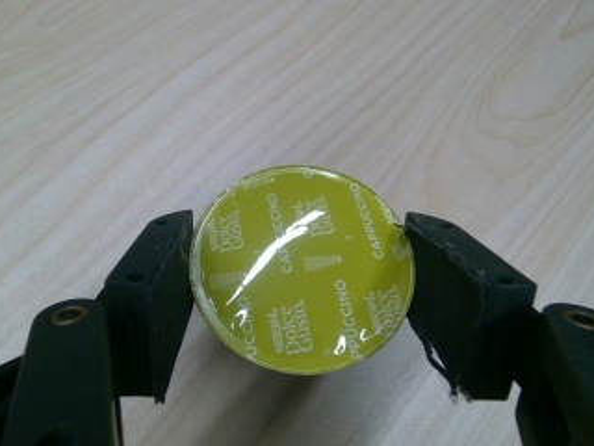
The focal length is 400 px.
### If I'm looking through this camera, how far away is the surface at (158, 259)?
7.5 cm

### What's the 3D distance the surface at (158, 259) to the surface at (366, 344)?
4.3 cm

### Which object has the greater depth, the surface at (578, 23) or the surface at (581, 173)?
the surface at (578, 23)

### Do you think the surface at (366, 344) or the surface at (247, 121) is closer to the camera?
the surface at (366, 344)

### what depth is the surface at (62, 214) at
13.4 cm

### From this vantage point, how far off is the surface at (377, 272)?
8.5 cm

